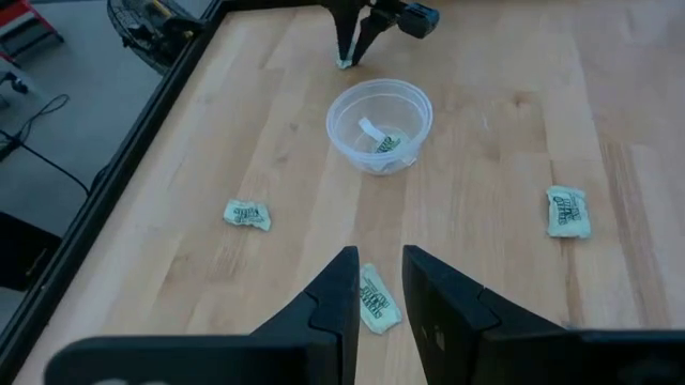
[request] If the pale green sachet near (381, 314) is tapped gently on its right side as the camera sees it, so it shifts a bit, are the green packet near (246, 213) and the pale green sachet near (381, 314) closer together or further apart afterwards?
[reply] closer together
[request] If this photo were rotated 90 degrees counterclockwise, would the green packet near (246, 213) be above or below the pale green sachet near (381, 314)?
[reply] below
